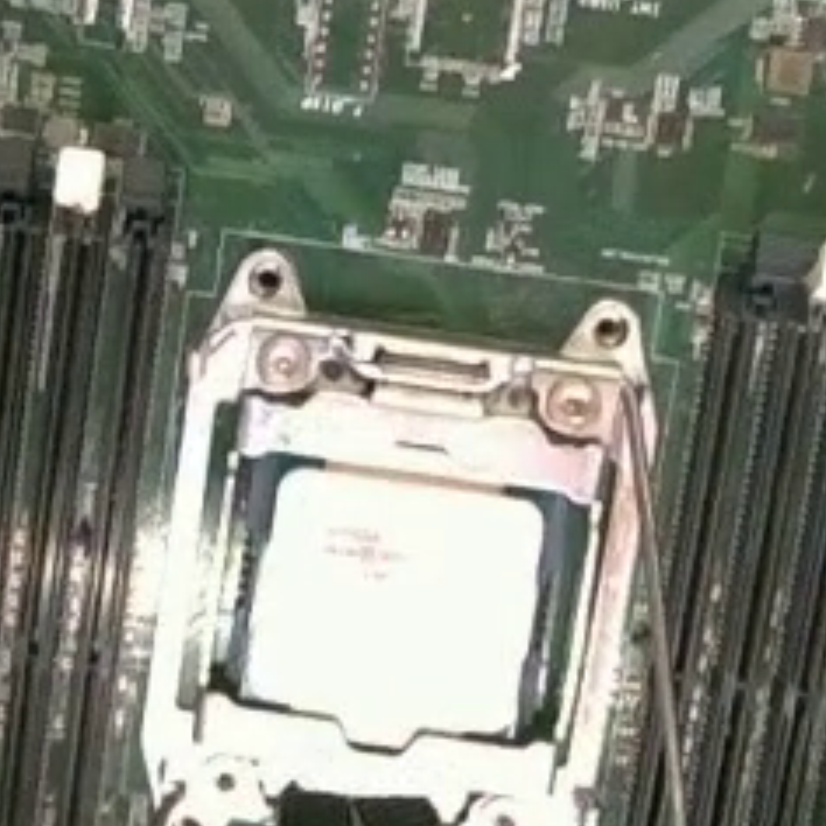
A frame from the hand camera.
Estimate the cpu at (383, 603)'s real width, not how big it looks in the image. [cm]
4.6cm
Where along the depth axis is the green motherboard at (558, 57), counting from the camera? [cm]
22.2cm
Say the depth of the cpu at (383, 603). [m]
0.222m
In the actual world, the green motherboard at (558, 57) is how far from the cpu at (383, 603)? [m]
0.092m
